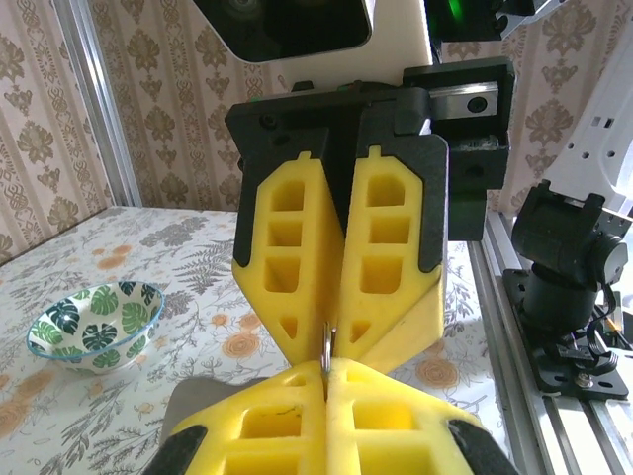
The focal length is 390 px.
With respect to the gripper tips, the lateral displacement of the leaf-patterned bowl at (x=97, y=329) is 250 millimeters left.
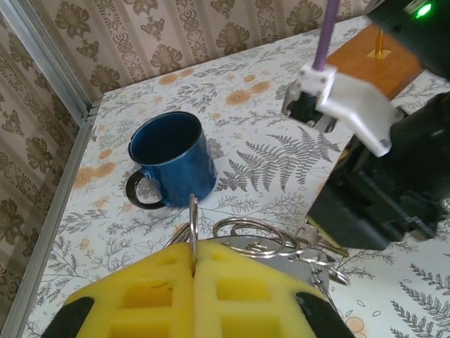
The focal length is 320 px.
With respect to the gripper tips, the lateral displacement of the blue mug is 29 millimeters left.
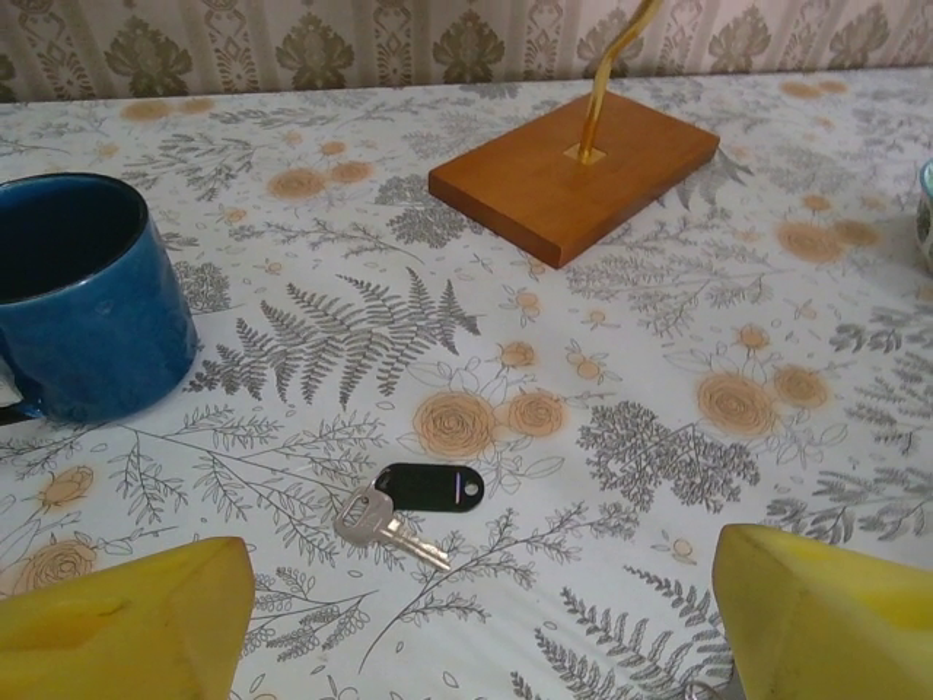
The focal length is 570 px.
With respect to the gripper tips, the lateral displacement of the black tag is 27 millimeters left.
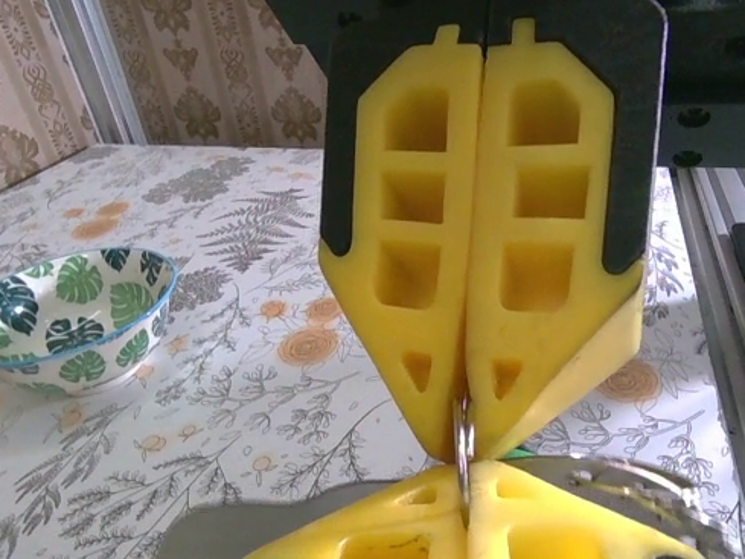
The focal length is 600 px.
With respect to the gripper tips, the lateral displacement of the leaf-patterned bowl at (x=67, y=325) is 264 millimeters left.
